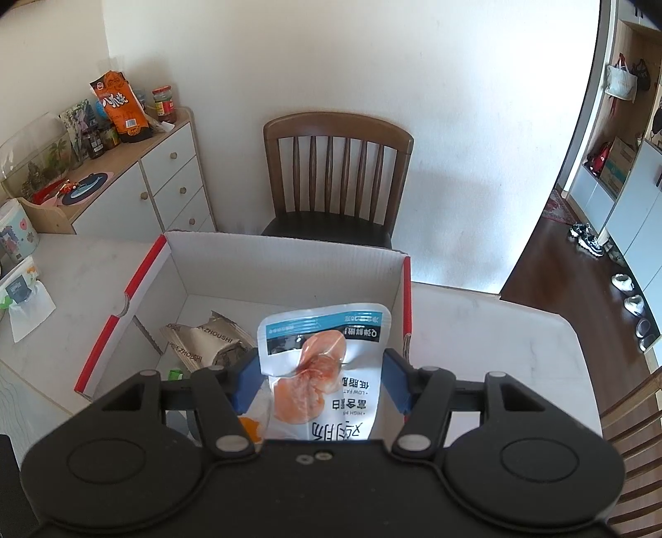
**Hey, which is nearer the camera, the white pouch at 327,364 or the spot at pixel 410,55?**
the white pouch at 327,364

**I want to know how far the white pouch at 327,364 is from the spot at pixel 410,55.**
87.9 cm

**Find how much deeper the spot at pixel 149,138 is than the spot at pixel 187,344 in this image.**
47.6 cm

**How far away does the spot at pixel 304,461 sit from the point where this was shot?**
5.2 cm

**Camera distance of the spot at pixel 552,423?**
5.3 cm

**Please determine how far apart the spot at pixel 552,423 and the spot at pixel 583,294 are.**
209.2 cm

